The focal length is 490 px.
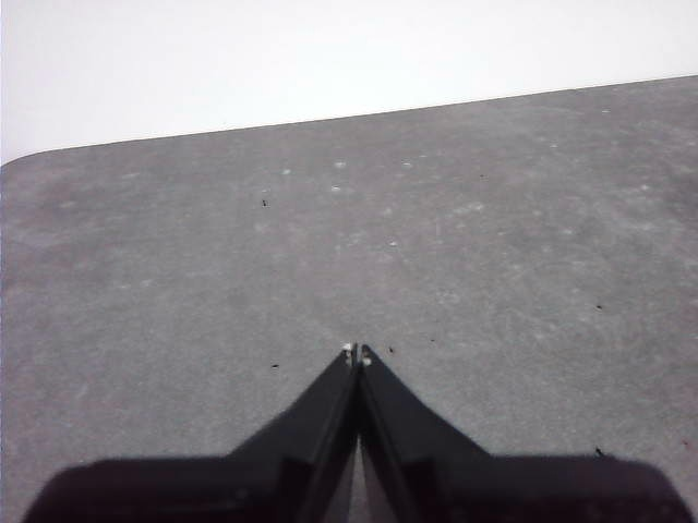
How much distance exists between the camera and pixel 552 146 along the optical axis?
0.596 m

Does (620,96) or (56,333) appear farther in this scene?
(620,96)

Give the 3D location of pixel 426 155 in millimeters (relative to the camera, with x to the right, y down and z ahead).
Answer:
(85, -130, 601)

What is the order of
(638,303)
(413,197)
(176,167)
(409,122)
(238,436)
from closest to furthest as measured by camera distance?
(238,436), (638,303), (413,197), (176,167), (409,122)

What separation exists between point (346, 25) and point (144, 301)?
1.624ft

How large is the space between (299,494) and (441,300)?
297mm

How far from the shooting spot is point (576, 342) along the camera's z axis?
30.8 centimetres

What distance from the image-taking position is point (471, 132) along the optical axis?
661 mm

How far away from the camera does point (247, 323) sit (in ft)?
1.128

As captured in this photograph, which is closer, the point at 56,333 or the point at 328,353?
the point at 328,353

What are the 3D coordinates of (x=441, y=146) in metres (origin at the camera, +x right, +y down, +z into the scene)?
(0.106, -0.146, 0.624)

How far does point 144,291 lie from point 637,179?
1.574ft

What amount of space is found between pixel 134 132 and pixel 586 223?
0.600m

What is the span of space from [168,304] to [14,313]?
0.115 m

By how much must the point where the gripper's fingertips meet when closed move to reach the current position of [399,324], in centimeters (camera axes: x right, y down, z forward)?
(2.9, 1.5, 20.1)

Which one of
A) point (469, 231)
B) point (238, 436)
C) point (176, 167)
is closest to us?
point (238, 436)

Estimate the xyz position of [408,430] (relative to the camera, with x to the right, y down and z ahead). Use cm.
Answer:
(0.9, 2.9, 8.6)

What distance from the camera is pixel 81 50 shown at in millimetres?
638

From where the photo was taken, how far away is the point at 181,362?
31.5cm

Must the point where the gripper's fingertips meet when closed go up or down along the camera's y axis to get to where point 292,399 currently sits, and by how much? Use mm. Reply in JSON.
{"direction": "down", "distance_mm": 51}

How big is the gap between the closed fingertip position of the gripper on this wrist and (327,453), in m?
0.048

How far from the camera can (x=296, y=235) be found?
447mm

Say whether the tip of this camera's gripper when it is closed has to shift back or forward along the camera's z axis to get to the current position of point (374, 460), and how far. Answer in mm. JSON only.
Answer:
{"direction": "back", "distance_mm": 34}

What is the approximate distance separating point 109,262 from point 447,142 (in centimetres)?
41.7

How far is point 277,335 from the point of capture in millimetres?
331

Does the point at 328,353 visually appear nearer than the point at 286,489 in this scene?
No

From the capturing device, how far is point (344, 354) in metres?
0.123
